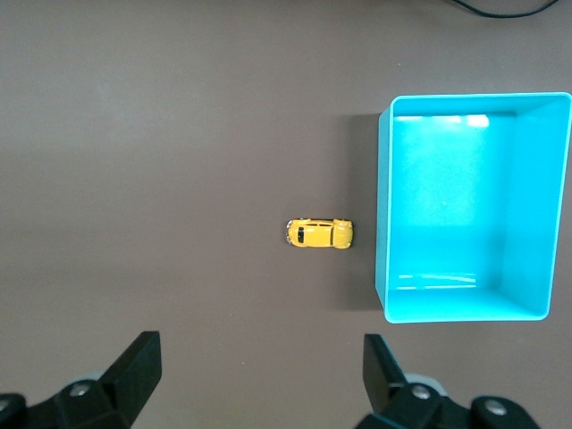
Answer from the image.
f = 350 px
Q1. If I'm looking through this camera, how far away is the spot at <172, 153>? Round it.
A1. ~57 cm

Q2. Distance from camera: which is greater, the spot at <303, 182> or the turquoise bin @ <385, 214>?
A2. the spot at <303, 182>

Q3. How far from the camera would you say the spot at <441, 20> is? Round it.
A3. ~53 cm

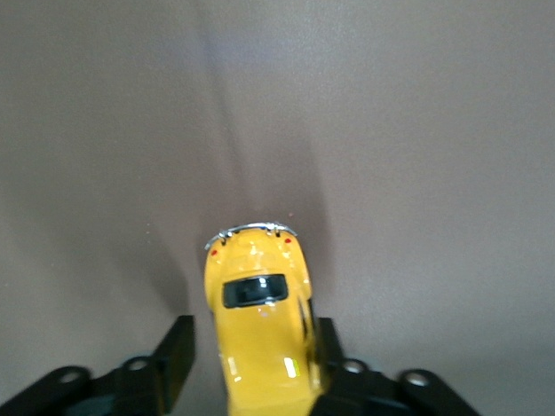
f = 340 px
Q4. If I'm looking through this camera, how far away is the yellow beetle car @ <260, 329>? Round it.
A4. ~13 cm

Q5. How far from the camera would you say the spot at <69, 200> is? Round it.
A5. ~16 cm

